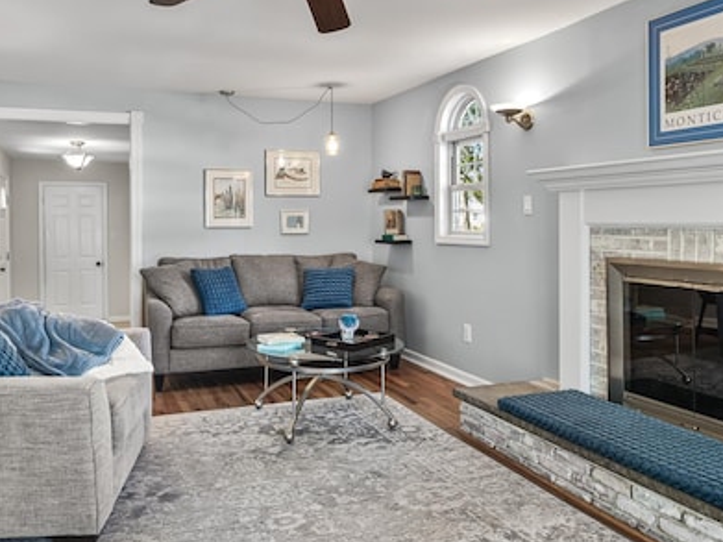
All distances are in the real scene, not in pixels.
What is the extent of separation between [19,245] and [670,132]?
811 centimetres

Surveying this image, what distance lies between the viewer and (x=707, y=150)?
10.2ft

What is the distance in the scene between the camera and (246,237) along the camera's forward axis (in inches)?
237

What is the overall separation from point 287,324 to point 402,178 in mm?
1658

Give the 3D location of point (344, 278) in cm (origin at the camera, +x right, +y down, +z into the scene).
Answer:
(-15, 6, 571)

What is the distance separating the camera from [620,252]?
11.7 feet

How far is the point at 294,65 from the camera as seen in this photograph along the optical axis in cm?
477

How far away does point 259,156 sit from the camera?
603cm

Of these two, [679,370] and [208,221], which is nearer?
[679,370]

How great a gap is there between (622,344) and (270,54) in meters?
2.84

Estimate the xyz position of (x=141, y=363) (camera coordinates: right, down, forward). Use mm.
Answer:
(-1068, 445, 3184)

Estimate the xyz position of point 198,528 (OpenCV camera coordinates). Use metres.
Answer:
(-0.65, 1.02, 2.68)

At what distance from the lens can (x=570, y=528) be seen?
2.77m

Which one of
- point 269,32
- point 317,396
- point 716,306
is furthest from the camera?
point 317,396

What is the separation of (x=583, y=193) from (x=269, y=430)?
2.24m

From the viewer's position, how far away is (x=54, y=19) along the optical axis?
3558 millimetres

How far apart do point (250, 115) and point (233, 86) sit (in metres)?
0.54

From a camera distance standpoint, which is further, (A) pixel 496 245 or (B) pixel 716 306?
(A) pixel 496 245

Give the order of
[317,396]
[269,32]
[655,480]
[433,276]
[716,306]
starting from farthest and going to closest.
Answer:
[433,276] → [317,396] → [269,32] → [716,306] → [655,480]

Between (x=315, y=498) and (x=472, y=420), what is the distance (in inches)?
46.7

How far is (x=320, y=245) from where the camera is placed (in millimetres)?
6316

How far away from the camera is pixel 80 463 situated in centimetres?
242

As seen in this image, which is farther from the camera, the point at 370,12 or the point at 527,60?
the point at 527,60
